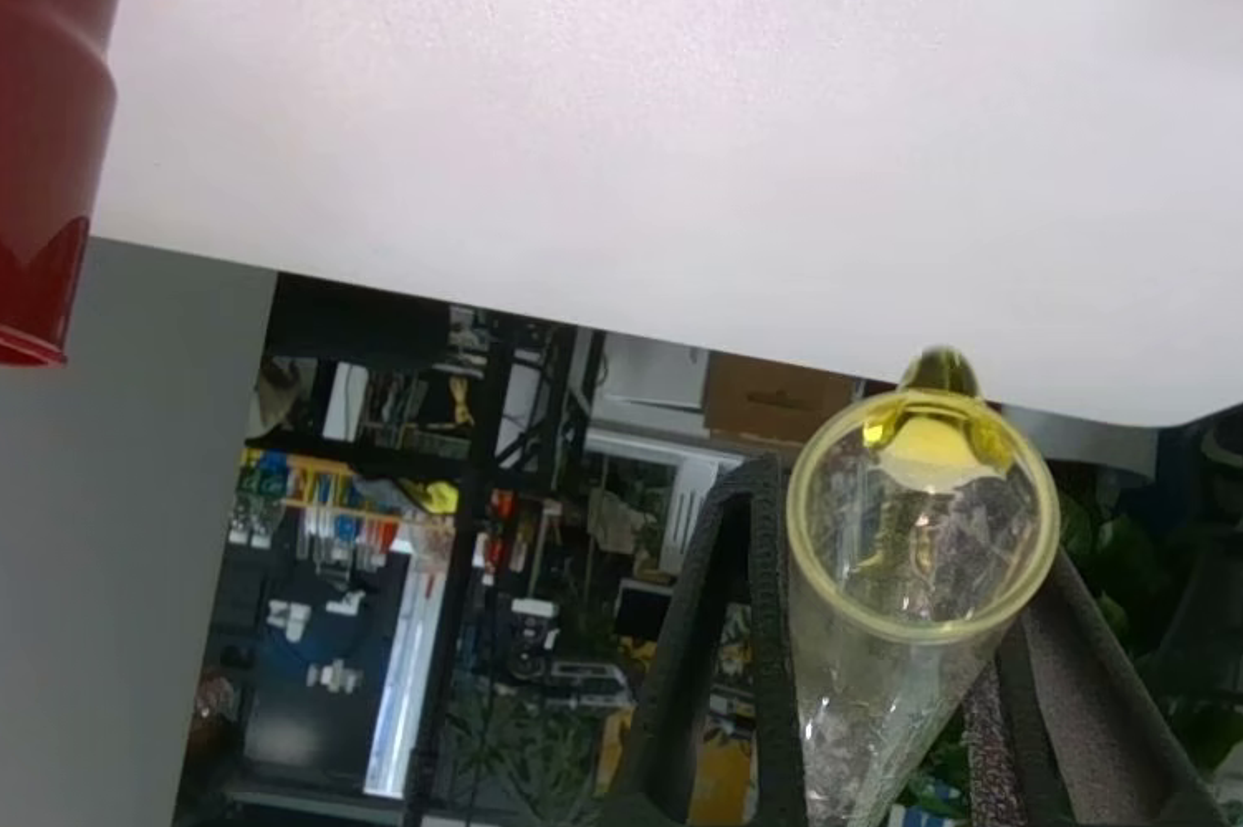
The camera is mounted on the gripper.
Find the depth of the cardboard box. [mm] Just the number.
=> 2538
